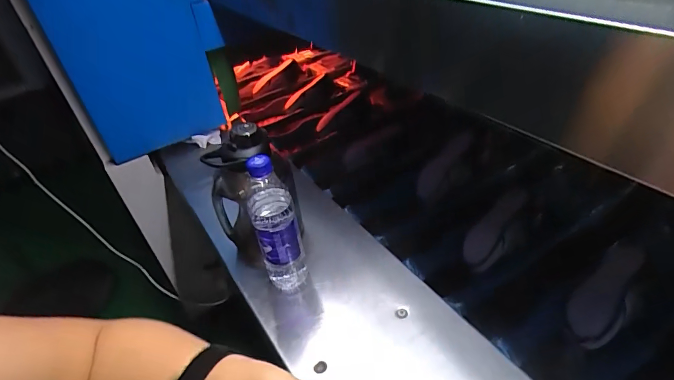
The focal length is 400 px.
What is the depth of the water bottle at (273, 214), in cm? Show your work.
Endpoints: (254, 156), (296, 289)
Real span ≈ 20.8 cm
Apparent span = sqrt((296 - 254)^2 + (289 - 156)^2) = 139 px
Depth = focal length * real span / apparent span = 400 * 20.8 / 139 = 59.9 cm
